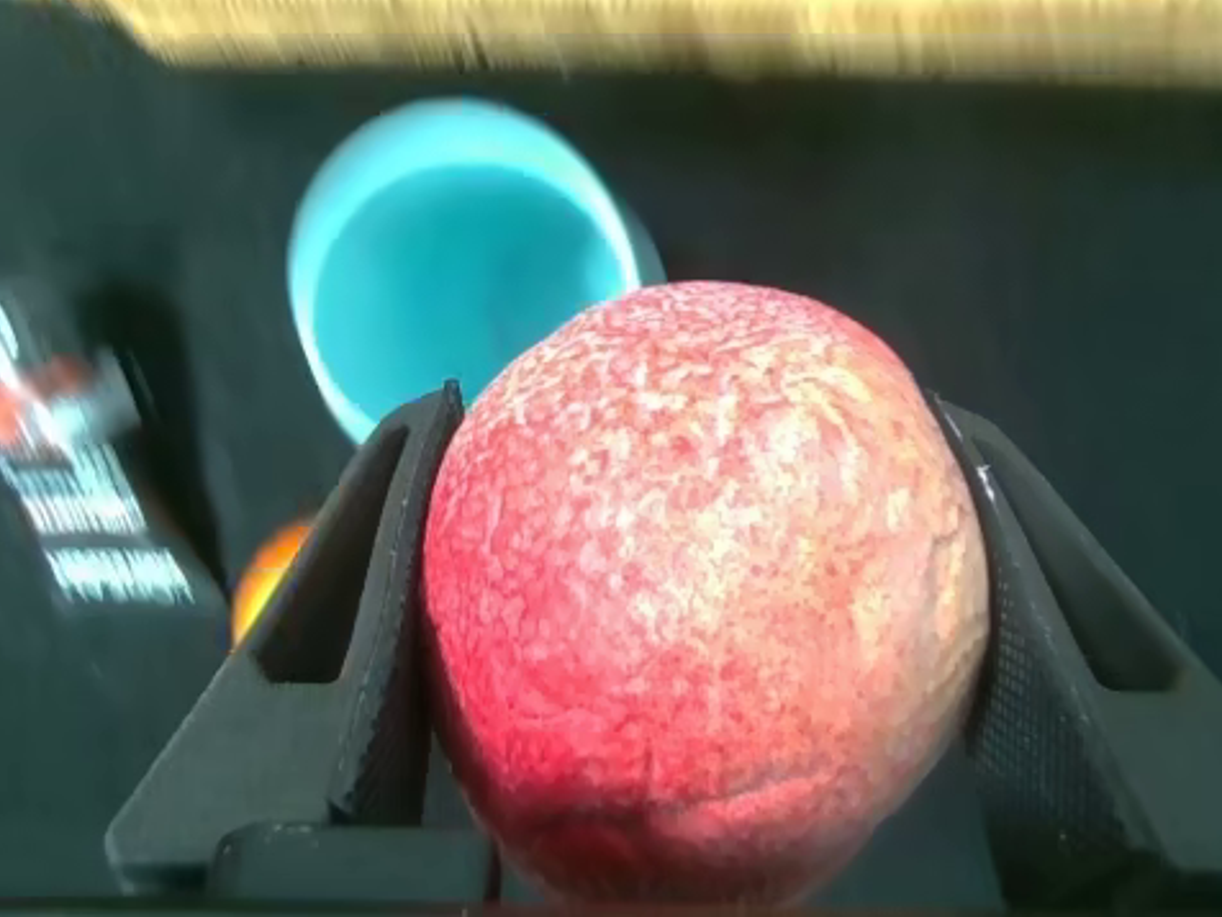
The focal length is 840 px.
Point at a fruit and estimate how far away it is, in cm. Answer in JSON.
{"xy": [704, 558], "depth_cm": 7.0}
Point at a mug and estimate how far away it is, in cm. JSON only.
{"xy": [463, 237], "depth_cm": 24.0}
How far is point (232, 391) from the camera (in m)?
0.303
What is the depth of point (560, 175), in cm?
17.8
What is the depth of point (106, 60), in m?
0.287
